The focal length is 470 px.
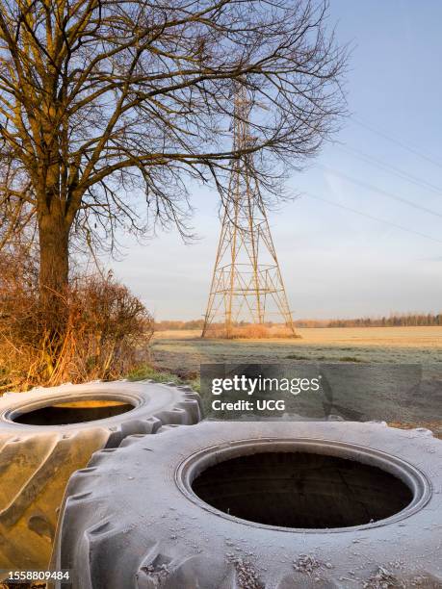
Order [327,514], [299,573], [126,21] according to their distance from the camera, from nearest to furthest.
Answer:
[299,573], [327,514], [126,21]

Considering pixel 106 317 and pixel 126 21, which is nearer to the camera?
pixel 106 317

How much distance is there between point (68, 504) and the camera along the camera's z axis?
5.08 ft

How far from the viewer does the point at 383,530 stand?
134 centimetres

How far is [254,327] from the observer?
20.3 metres

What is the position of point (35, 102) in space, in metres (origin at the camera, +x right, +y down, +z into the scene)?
(-3.46, -3.58, 8.73)

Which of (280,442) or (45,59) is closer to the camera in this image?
(280,442)

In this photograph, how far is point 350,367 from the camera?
983 cm

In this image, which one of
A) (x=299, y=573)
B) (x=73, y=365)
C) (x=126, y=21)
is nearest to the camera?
(x=299, y=573)

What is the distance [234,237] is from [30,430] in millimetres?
15592

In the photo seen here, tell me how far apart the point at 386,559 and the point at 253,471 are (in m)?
0.94

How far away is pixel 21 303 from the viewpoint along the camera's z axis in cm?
739

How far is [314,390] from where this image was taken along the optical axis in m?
8.39

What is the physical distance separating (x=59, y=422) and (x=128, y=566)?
2882 mm

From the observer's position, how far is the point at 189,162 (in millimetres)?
10547

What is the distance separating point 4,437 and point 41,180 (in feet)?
26.0

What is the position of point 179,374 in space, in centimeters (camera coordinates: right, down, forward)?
(-88, 171, 997)

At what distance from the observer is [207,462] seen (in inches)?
77.5

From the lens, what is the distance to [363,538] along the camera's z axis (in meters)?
1.29

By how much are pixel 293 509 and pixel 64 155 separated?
8954 mm

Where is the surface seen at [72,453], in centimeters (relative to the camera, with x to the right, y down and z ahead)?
(-83, 89, 262)

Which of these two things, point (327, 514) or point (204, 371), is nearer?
point (327, 514)

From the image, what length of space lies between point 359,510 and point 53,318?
632 cm
